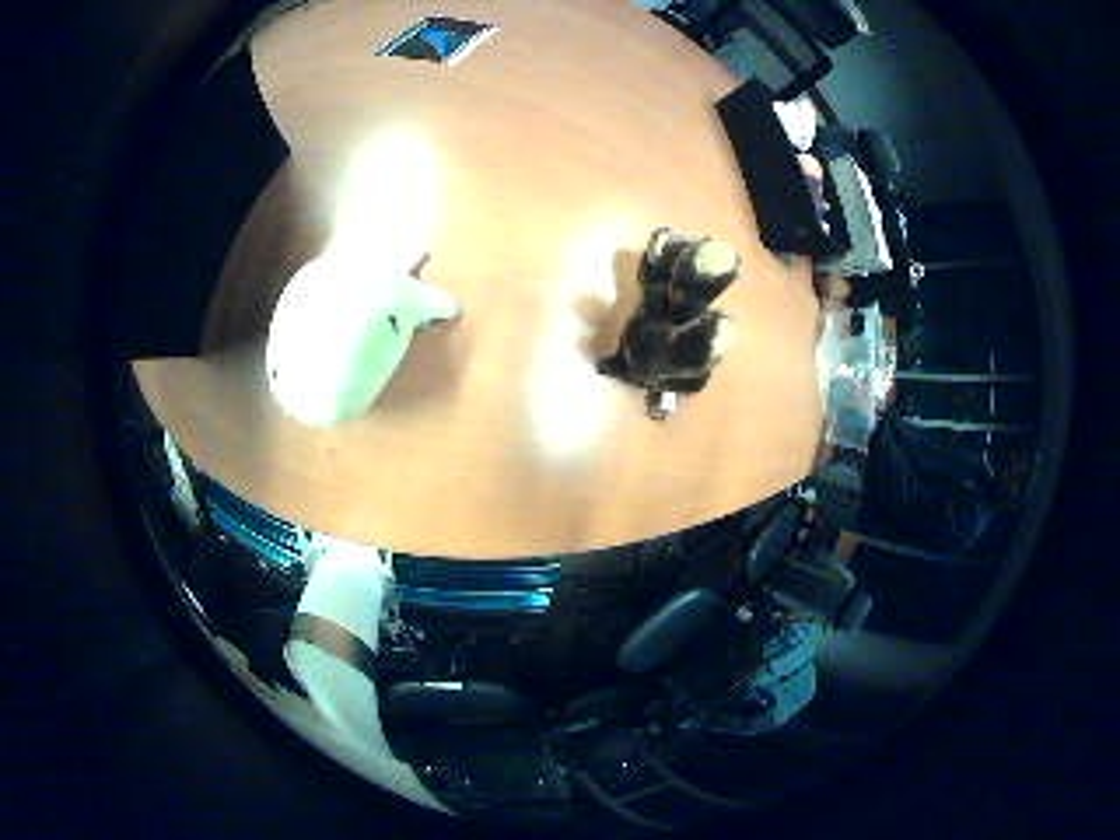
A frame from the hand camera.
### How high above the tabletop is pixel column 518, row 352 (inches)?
0.0 inches

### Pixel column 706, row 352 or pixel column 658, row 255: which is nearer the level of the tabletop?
pixel column 658, row 255

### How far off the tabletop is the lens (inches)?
10.5 inches

